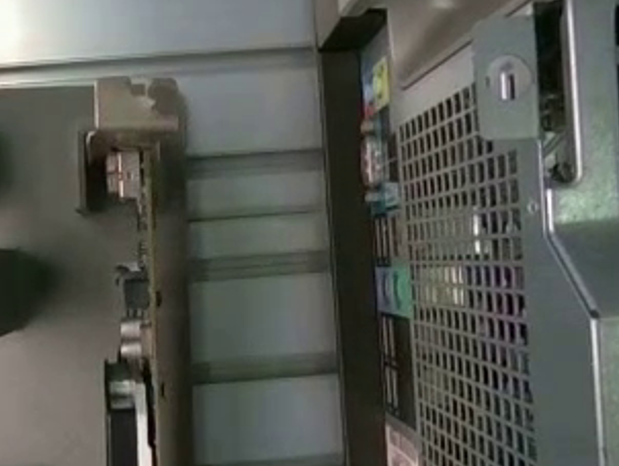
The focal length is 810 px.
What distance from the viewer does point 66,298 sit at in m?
0.296

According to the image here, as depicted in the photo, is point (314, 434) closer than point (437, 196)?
No

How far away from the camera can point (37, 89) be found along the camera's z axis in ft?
0.976

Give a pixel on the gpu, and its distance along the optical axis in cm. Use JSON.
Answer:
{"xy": [134, 366], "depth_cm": 22.8}

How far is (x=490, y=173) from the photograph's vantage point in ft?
0.641

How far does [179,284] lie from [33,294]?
5.5 centimetres

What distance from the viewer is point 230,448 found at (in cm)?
30.9

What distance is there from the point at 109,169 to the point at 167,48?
0.306 ft

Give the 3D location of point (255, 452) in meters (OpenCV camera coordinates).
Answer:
(-0.021, 0.085, 0.310)

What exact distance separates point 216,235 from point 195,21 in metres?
0.082

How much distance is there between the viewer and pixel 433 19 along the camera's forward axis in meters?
0.256

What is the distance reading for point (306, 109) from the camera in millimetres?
316

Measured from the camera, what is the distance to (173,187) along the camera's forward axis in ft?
0.992

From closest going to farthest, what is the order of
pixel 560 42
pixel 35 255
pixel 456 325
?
pixel 560 42, pixel 456 325, pixel 35 255

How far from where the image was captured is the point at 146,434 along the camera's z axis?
0.224 meters

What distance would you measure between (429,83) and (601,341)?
0.106 m

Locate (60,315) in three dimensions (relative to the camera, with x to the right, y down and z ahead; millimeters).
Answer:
(-94, 31, 295)
